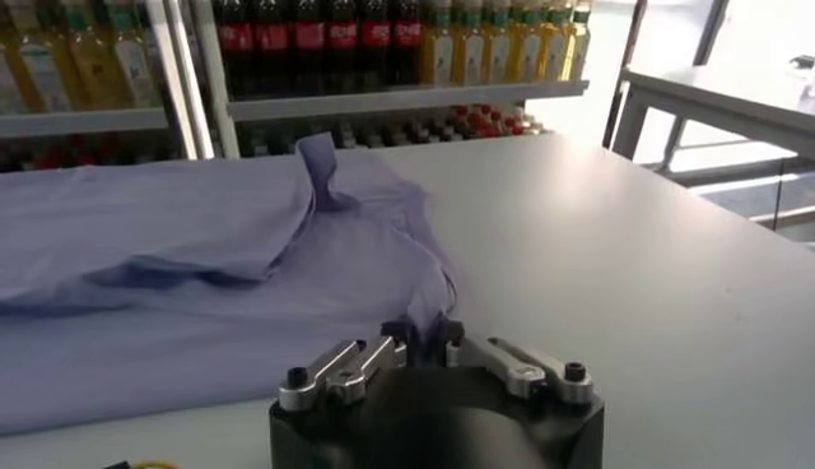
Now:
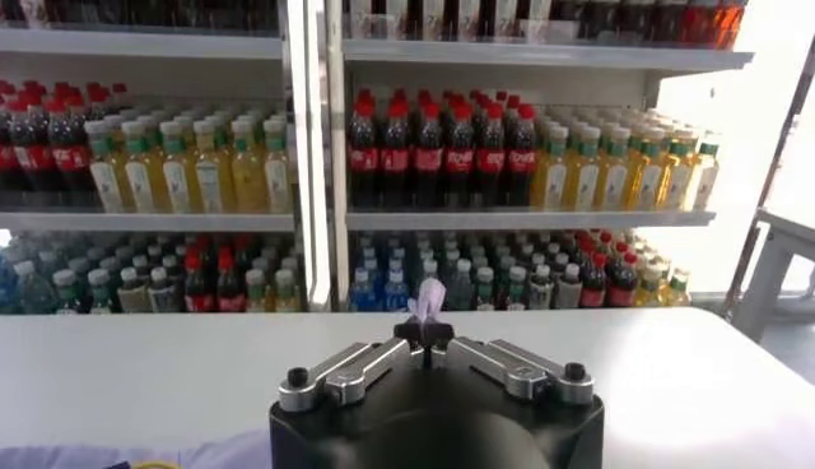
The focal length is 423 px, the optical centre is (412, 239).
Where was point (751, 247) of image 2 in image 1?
[616, 111]
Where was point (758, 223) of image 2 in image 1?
[621, 86]
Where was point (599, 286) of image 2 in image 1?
hidden
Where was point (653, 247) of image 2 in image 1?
[538, 122]
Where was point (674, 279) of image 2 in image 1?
hidden
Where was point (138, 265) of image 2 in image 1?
out of view
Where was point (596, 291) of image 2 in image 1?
hidden
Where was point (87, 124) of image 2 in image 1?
out of view
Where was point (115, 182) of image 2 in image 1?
out of view
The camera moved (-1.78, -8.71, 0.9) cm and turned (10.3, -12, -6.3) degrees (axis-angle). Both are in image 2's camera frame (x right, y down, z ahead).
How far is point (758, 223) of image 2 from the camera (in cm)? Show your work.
Same point in image 1: (621, 86)
Lens distortion: small
With the camera's turn undone = (621, 86) rotated by (-10.3, 12, 6.3) degrees = (746, 183)
Disparity in y = 183 - 223 = -40 px
Pixels from centre = 183 - 239 = -56 px
Depth = (focal length * move down - pixels from centre * move ahead) / disparity = (423 * (-8.71) - (-56) * 0.9) / (-40) = (-3684.33 - (-50.4)) / (-40) = -3633.93 / (-40) = 90.8 cm
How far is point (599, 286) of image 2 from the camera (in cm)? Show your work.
Same point in image 1: hidden, so can't triangulate
Depth by eye ≈ 101.8 cm
